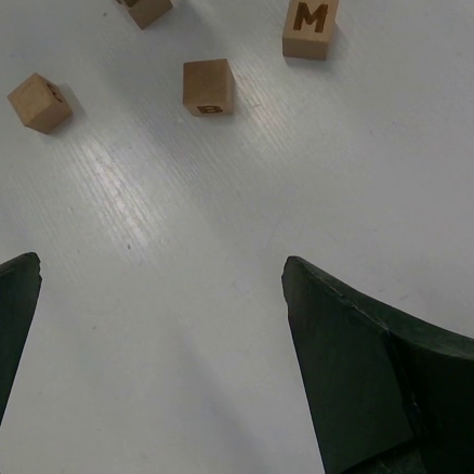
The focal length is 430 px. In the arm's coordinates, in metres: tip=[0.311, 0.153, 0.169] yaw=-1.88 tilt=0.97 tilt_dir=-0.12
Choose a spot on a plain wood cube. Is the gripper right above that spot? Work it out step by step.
Plain wood cube: pixel (208, 79)
Going straight down, the gripper lands at: (227, 252)
Error right in the picture ≈ -0.008 m
Error up in the picture ≈ 0.114 m
Picture right, in the arm's axes = (cos(yaw), sin(yaw)) = (cos(-1.88), sin(-1.88)) = (-0.304, -0.953)
Picture up, in the arm's axes = (-sin(yaw), cos(yaw)) = (0.953, -0.304)
Move = error right * picture right + error up * picture up = -0.008 * (-0.304, -0.953) + 0.114 * (0.953, -0.304) = (0.111, -0.027) m
New position = tip + move = (0.311, 0.153) + (0.111, -0.027) = (0.422, 0.126) m
Length of the move = sqrt(0.111^2 + (-0.027)^2) = 0.114 m
Lined up (within 0.02 m)? 0.114 >= 0.02, so no
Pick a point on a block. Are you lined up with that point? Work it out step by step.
Block: pixel (310, 25)
Going straight down, the gripper lands at: (227, 252)
Error right in the picture ≈ 0.057 m
Error up in the picture ≈ 0.143 m
Picture right, in the arm's axes = (cos(yaw), sin(yaw)) = (cos(-1.88), sin(-1.88)) = (-0.304, -0.953)
Picture up, in the arm's axes = (-sin(yaw), cos(yaw)) = (0.953, -0.304)
Move = error right * picture right + error up * picture up = 0.057 * (-0.304, -0.953) + 0.143 * (0.953, -0.304) = (0.119, -0.098) m
New position = tip + move = (0.311, 0.153) + (0.119, -0.098) = (0.430, 0.055) m
Length of the move = sqrt(0.119^2 + (-0.098)^2) = 0.154 m
Lined up (within 0.02 m)? 0.154 >= 0.02, so no
